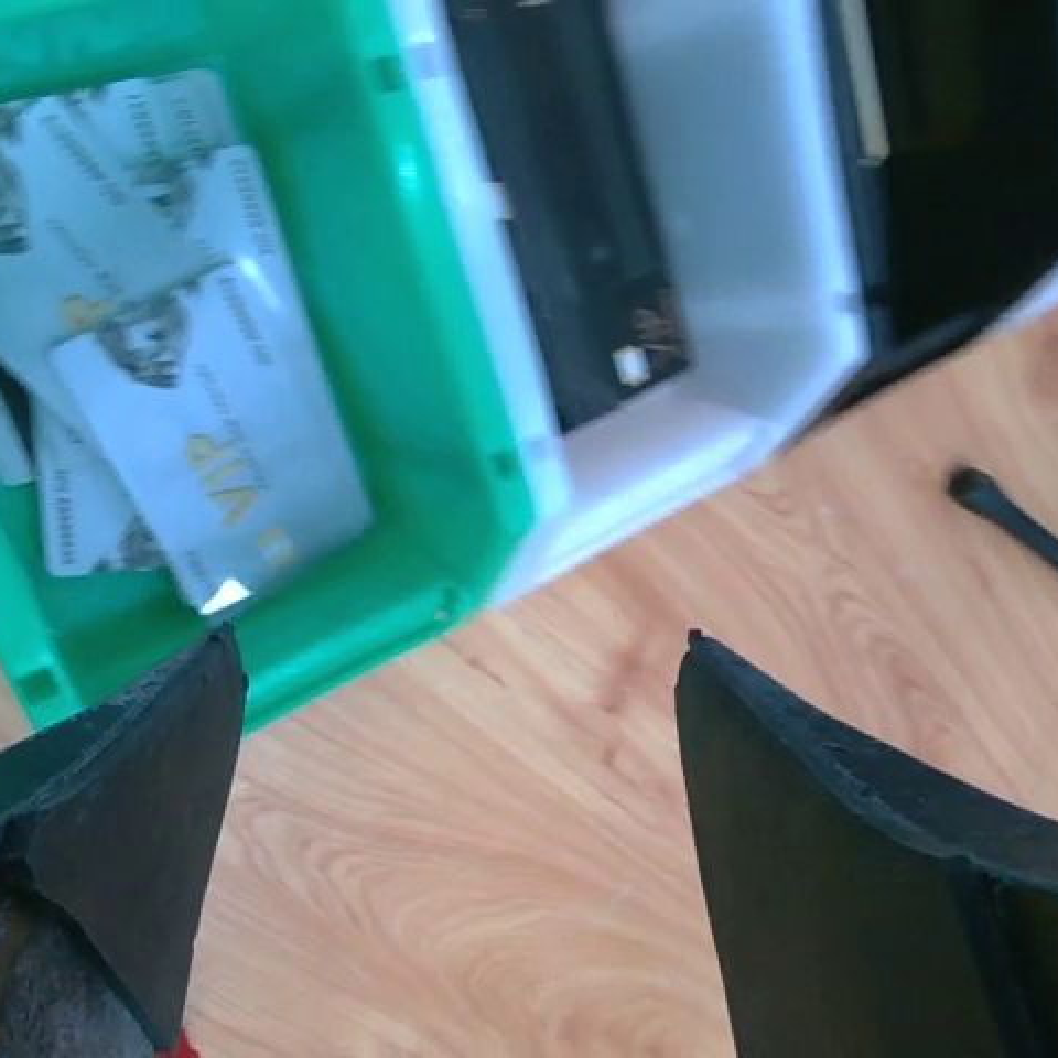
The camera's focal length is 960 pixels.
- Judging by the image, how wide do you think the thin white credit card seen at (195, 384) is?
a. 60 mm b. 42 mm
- a
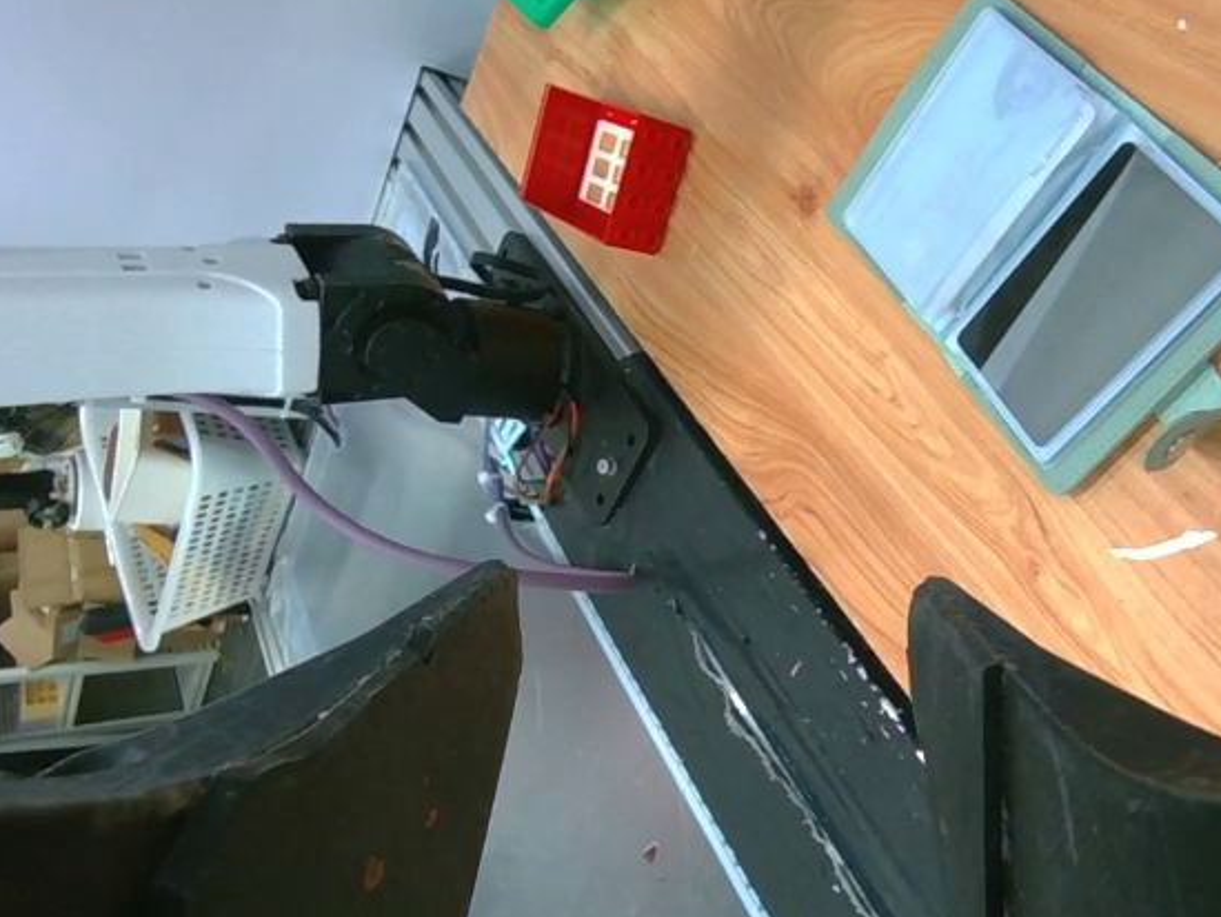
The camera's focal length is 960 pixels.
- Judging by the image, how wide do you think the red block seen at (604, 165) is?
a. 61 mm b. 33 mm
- a
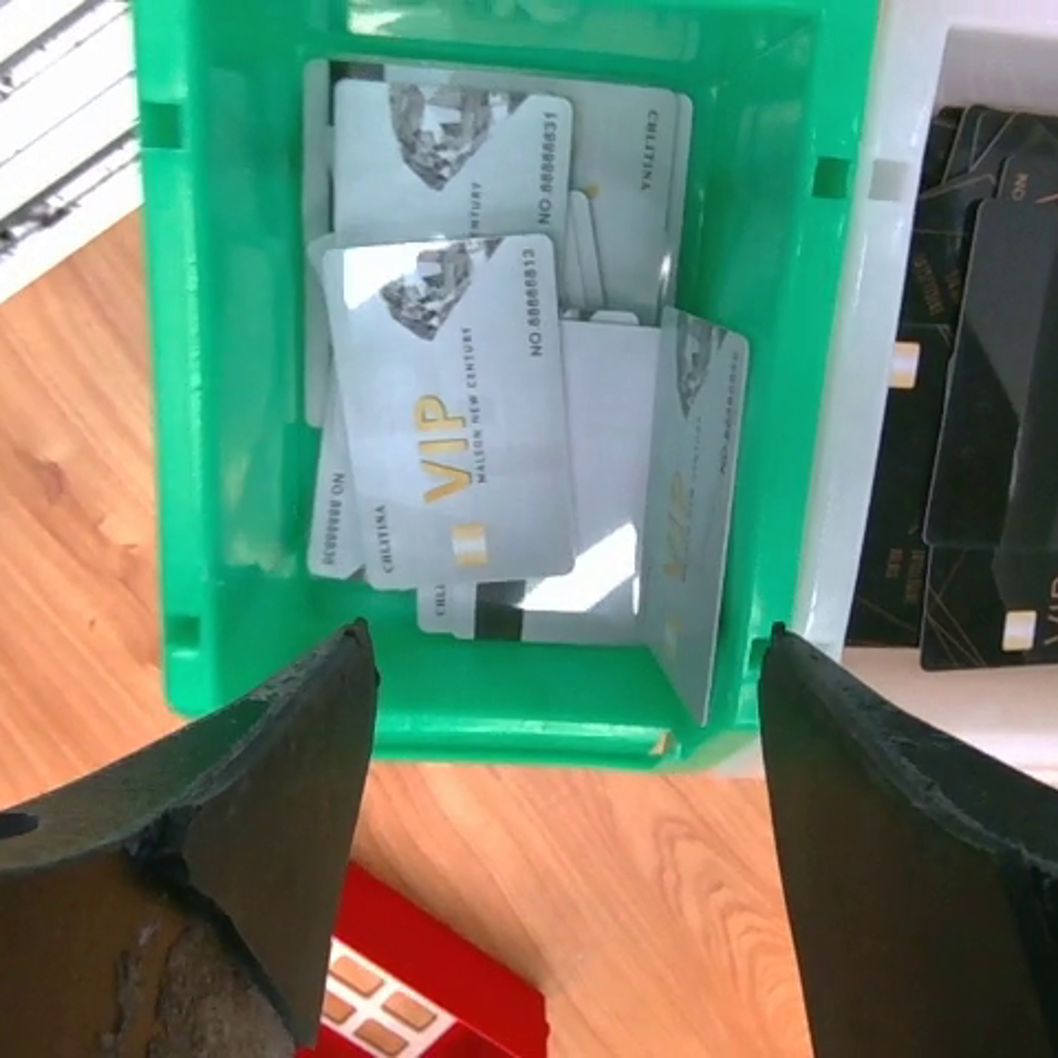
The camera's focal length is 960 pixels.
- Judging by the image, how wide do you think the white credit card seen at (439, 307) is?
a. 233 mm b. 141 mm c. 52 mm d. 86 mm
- c
